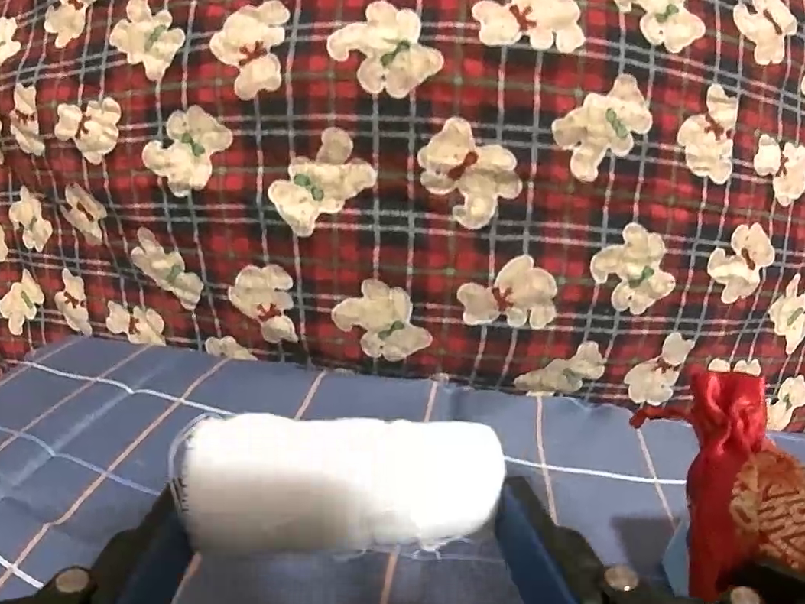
(1) Suppose the picture is shown in a mirror. Does the white gauze roll then appear on the right?
Solution: yes
(2) If a hand at the photo's centre retreats from the white gauze roll, does it go left or right?
Solution: right
